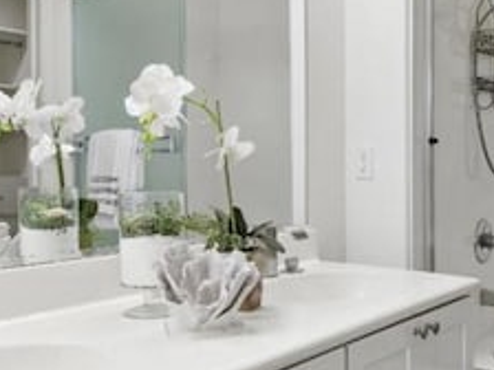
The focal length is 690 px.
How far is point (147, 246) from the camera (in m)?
1.389
